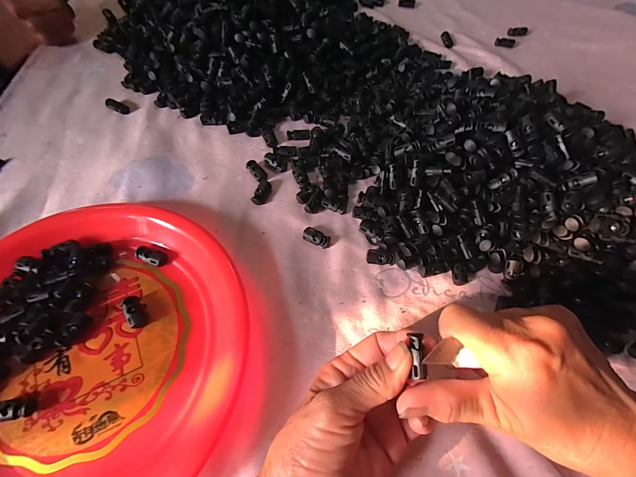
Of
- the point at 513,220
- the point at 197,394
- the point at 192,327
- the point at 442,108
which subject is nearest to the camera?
the point at 197,394

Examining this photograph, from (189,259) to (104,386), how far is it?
116 mm

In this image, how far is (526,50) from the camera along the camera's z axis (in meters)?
0.453

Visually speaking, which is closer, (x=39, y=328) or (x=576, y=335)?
(x=576, y=335)

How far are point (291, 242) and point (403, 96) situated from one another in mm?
235

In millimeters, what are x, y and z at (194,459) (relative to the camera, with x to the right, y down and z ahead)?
(-81, 145, 192)

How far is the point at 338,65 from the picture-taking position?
392 millimetres

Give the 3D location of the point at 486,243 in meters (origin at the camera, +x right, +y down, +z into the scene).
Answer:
(0.160, 0.005, 0.279)

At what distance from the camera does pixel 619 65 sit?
0.433 meters

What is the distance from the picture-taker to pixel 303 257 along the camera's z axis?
0.289 meters

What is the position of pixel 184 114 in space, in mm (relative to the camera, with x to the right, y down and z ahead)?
(-166, -153, 363)

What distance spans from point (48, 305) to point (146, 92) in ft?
0.920

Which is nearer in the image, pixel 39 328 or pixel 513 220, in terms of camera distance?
pixel 39 328

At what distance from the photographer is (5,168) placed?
0.321 metres

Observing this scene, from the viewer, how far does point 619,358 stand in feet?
0.839

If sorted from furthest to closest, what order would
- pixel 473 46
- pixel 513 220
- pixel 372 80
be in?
pixel 473 46 → pixel 372 80 → pixel 513 220

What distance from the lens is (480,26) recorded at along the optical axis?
0.473 metres

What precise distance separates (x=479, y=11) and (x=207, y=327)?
24.99 inches

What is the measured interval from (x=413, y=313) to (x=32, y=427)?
0.306 metres

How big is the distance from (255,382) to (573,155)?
1.154ft

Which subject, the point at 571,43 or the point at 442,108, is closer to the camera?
the point at 442,108

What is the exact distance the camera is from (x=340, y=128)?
359mm

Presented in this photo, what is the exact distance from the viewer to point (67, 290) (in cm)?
25.1
